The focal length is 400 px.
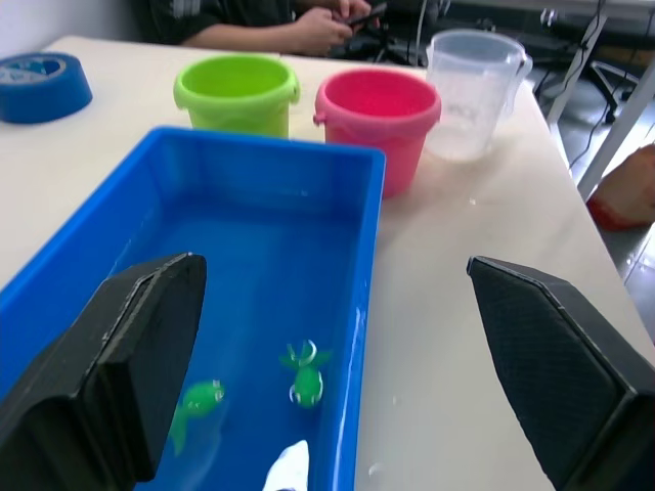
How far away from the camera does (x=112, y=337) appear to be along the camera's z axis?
6.0 cm

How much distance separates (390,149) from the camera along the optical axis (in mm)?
333

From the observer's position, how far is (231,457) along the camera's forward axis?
20.6 cm

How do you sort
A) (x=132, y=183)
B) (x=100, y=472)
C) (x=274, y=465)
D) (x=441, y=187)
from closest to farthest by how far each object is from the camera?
(x=100, y=472) → (x=274, y=465) → (x=132, y=183) → (x=441, y=187)

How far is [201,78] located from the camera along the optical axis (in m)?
0.402

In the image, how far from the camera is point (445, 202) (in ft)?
1.313

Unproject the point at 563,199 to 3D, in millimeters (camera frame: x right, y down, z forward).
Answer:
(241, -46, 404)

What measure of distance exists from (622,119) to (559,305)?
1280 millimetres

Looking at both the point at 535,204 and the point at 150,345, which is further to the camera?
the point at 535,204

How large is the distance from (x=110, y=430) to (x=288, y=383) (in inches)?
7.23

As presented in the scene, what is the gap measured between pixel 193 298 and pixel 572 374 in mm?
72

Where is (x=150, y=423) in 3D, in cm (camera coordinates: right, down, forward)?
(-2.8, 2.9, 6.4)

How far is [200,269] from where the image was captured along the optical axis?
0.094 metres

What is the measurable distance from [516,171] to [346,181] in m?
0.220

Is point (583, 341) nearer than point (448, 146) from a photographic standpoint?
Yes

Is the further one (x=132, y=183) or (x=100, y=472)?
(x=132, y=183)

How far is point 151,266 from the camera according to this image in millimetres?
77

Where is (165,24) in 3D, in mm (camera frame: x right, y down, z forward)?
(-335, -463, 832)

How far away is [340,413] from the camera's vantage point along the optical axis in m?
0.175

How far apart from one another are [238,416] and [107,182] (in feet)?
0.602

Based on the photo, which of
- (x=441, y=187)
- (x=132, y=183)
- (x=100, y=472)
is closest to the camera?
(x=100, y=472)

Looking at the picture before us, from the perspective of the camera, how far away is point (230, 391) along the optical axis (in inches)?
9.07

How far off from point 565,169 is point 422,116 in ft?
0.733
